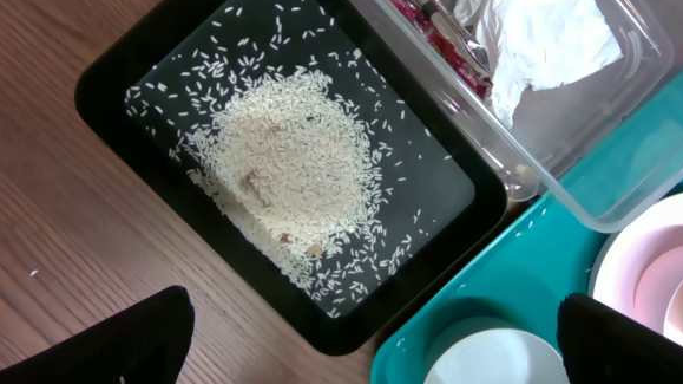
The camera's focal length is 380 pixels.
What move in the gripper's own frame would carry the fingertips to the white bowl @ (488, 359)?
right 3.9 in, then down 8.9 in, then forward 6.3 in

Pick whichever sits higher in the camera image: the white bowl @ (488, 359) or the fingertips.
the fingertips

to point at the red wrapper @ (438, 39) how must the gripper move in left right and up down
right 1.7 in, then up 1.5 in

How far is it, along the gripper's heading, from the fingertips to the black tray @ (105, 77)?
7.9 in

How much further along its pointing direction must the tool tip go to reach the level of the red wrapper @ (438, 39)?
8.5 in

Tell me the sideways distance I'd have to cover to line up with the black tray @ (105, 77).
left 7.7 in

